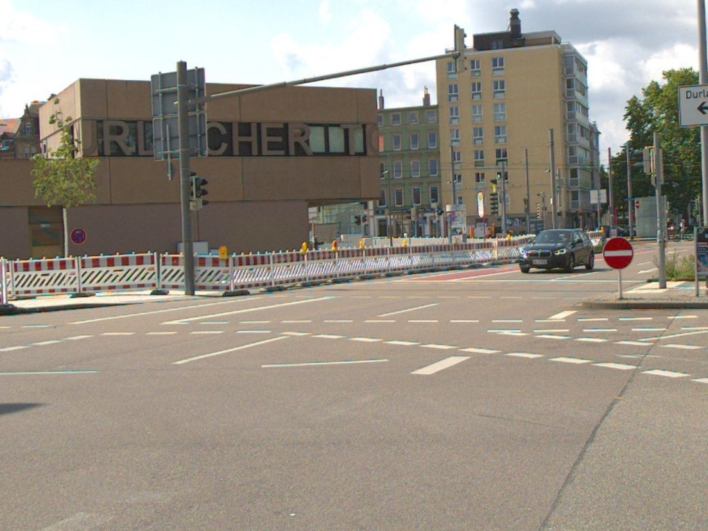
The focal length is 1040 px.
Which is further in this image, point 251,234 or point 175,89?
point 251,234

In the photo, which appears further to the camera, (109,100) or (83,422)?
(109,100)

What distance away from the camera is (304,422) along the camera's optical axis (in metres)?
8.36

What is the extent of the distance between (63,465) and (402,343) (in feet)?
23.9

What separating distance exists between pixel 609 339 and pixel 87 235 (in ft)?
99.9

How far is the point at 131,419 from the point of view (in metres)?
8.59

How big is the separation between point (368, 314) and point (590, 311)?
3955 mm

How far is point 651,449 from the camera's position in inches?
273

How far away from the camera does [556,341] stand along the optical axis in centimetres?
1357

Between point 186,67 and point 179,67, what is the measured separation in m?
0.19

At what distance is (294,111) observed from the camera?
44.5 metres

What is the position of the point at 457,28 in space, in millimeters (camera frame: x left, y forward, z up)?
(-2611, 25966, 5722)

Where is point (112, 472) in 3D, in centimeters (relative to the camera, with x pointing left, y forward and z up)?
(155, 683, -126)

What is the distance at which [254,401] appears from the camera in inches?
373

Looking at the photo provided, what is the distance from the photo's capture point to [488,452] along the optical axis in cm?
699

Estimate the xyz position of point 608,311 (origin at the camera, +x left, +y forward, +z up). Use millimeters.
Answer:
(-4472, 17984, -778)

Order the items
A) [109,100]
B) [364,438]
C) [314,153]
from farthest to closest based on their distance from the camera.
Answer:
1. [314,153]
2. [109,100]
3. [364,438]

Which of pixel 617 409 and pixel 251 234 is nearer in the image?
pixel 617 409

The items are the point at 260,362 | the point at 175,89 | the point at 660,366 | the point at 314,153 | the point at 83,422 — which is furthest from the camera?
the point at 314,153

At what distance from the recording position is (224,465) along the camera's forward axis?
6.90 meters

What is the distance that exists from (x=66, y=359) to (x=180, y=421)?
198 inches

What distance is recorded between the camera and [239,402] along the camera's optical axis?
31.0ft

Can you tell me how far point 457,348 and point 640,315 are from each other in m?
5.18
